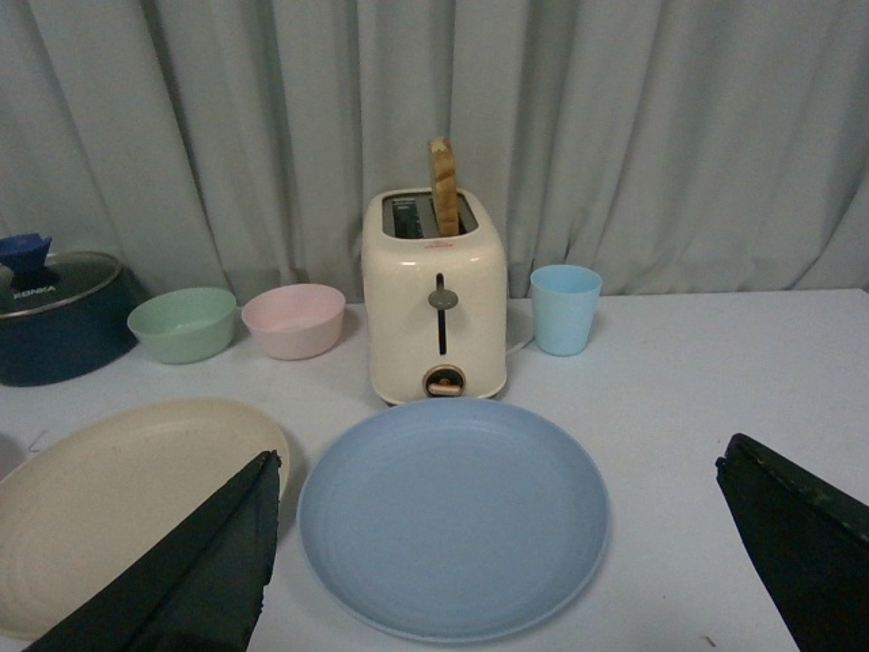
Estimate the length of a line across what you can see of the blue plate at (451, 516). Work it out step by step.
Physical span ≈ 22.0 cm
Edges: (299, 521), (608, 521)
Apparent span = 608 - 299 = 309 px
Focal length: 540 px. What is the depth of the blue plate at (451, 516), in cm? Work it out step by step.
Distance from the camera = focal length * physical span / apparent span = 540 * 22.0 / 309 = 38.4 cm
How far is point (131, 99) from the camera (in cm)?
55.3
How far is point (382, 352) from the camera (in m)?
0.493
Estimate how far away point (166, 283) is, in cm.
68.2
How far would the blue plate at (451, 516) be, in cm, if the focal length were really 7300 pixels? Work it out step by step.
Distance from the camera = focal length * physical span / apparent span = 7300 * 22.0 / 309 = 519.7 cm
